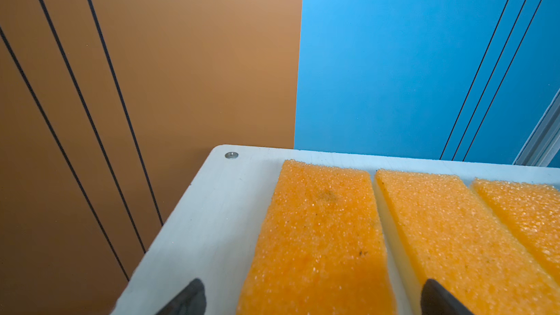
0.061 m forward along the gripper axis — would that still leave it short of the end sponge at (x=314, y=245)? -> No
